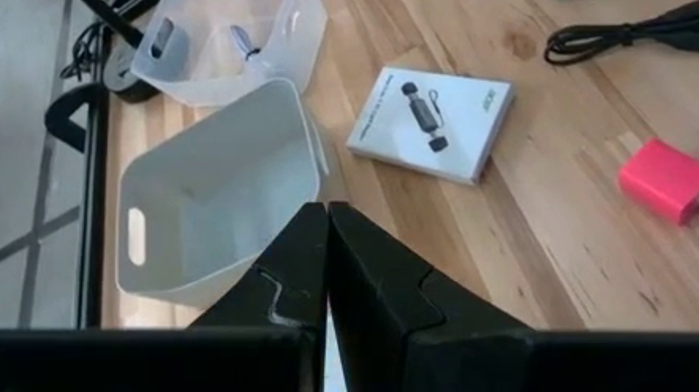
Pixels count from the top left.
Input: Does the charger block at <672, 182> sit on the left-hand side of the gripper in this picture?
Output: No.
Input: Side offset from my fingertips to the flat boxes at <430, 125>? Tell me briefly.
Output: Probably 10.3 centimeters right.
Input: In gripper-forward terms, how far away is the flat boxes at <430, 125> from the tips? Tell me briefly.
Output: Looks like 29.3 centimeters.
Input: What distance along the pointing axis separates the jaws from the charger block at <672, 182>? Tell me briefly.
Output: 16.8 centimeters in the pointing direction.
